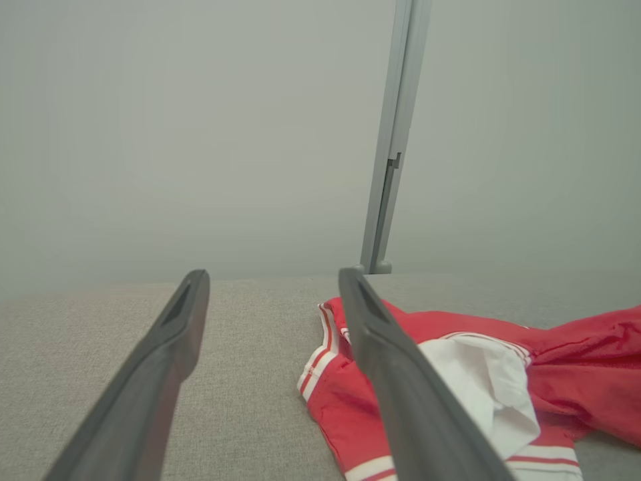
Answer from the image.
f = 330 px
Operator: Give me the depth of the garment @ [521, 373].
Robot: 24.8cm
Operator: Estimate the true distance between the garment @ [521, 373] and point [597, 435].
Robot: 8.3cm
Operator: Please estimate how far point [39, 213] lies from point [200, 246].
Robot: 33.4cm
Operator: Order point [559, 143] and point [9, 358] by distance to the camera: which is closest?
Robot: Point [9, 358]
Operator: Point [597, 435] nearer to the lens than point [200, 246]? Answer yes or no.
Robot: Yes
Operator: distance from camera to point [67, 152]?
Robot: 57.8cm
Operator: How far into the scene is point [39, 213], counting from the camera?
Robot: 60.3cm
